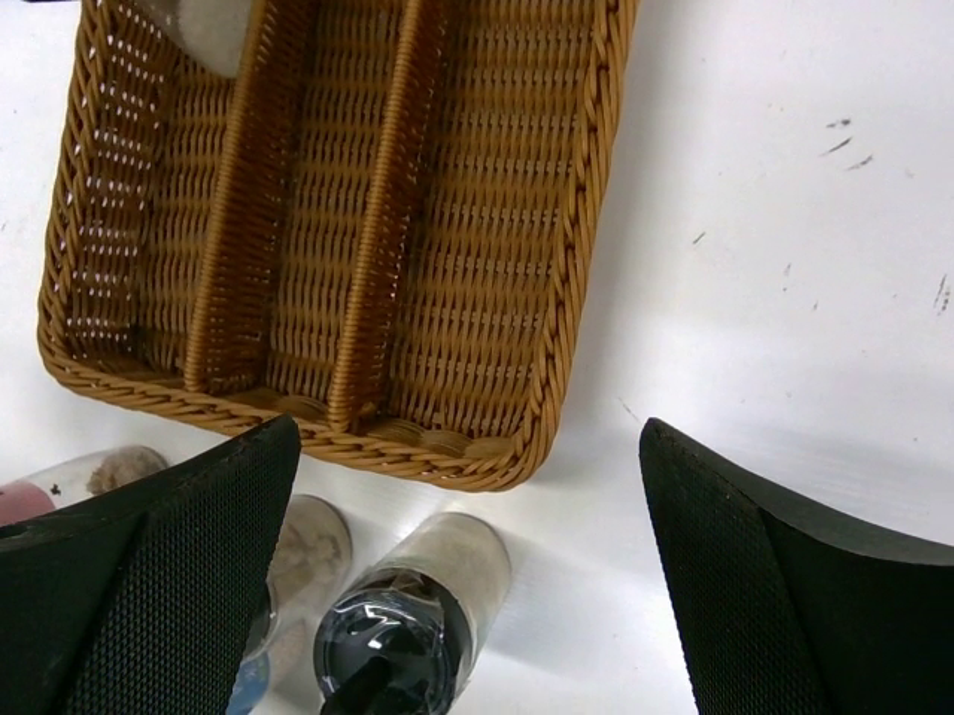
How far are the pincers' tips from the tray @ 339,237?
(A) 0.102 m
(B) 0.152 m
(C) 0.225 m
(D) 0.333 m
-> (C) 0.225 m
